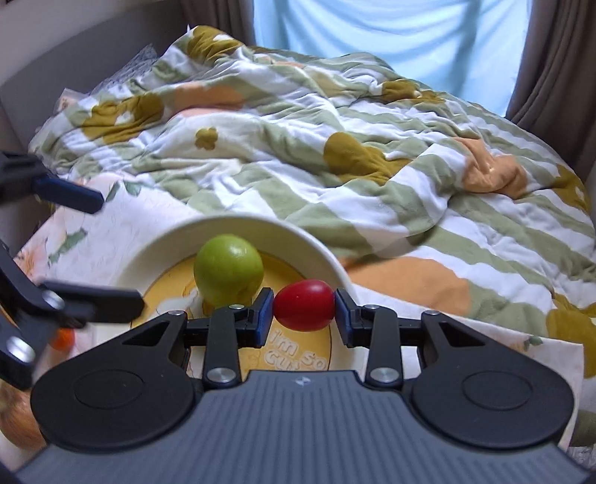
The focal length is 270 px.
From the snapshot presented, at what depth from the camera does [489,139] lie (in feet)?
2.177

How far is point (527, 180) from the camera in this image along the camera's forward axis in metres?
0.522

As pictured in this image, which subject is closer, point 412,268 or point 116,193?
point 116,193

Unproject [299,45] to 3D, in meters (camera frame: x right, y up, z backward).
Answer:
(-0.012, 0.949, -1.216)

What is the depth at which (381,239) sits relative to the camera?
1.364 ft

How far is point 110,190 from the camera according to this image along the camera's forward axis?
1.001ft

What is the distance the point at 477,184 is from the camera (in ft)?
1.730

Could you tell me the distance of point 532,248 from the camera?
432mm

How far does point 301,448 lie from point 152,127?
37.37 inches

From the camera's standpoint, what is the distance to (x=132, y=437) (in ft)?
0.105

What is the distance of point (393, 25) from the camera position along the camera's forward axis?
0.929 meters

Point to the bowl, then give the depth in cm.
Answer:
(320, 249), 20.0 cm

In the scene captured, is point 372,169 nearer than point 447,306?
No

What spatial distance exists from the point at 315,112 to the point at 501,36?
36.98 inches

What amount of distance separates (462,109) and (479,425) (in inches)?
38.02

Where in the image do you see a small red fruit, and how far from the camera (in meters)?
(304,305), 0.127 meters

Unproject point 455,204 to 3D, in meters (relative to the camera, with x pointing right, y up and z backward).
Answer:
(0.328, 0.053, -0.527)

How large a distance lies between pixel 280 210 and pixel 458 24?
1.105 metres

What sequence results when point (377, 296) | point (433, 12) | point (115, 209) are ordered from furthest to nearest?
point (433, 12) > point (115, 209) > point (377, 296)
